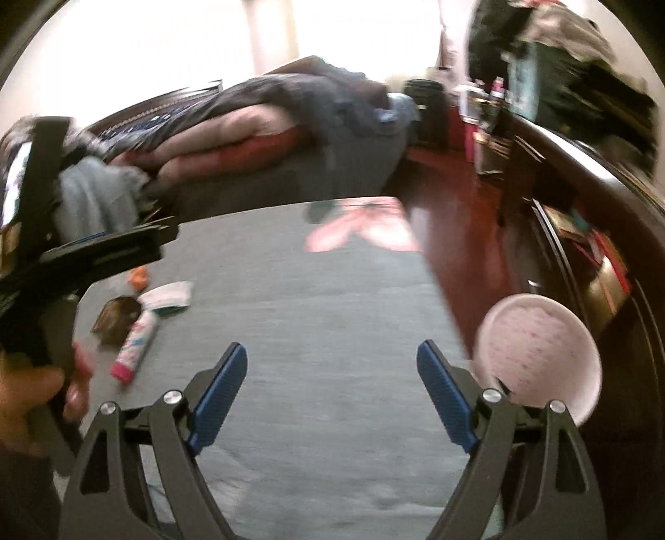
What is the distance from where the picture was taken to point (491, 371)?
239mm

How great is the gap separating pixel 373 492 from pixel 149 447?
0.183 m

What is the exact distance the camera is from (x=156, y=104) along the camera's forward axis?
1539mm

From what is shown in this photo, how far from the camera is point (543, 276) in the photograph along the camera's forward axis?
0.563 m

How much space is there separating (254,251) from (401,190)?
1495 mm

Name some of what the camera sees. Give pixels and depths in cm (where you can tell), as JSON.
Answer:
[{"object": "pink-and-white tube", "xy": [137, 349], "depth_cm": 20.0}, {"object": "brown wrapper", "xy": [116, 320], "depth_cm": 21.4}, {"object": "white packet", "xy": [168, 295], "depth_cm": 25.6}, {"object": "dark wooden dresser", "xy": [603, 249]}, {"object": "round white bin", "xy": [540, 362], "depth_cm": 33.6}, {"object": "orange scrap", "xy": [139, 278], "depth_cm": 28.7}]

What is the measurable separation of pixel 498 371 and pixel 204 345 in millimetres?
521

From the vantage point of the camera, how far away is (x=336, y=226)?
34.3 cm

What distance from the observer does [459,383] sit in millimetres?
79

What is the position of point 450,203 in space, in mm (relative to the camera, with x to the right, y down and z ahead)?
(733, -457, 1445)

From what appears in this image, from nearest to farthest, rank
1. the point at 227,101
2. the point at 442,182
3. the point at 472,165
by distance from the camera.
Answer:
the point at 227,101 < the point at 442,182 < the point at 472,165

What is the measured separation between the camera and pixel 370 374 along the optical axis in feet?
0.603

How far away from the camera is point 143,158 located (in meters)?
0.731

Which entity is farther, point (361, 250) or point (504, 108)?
point (504, 108)

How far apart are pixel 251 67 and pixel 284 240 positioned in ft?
11.922

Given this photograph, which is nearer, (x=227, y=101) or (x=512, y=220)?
(x=227, y=101)

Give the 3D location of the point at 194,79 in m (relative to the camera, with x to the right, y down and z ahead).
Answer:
(-1.502, -2.113, 1.826)

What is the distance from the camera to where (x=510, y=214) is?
3.207 feet
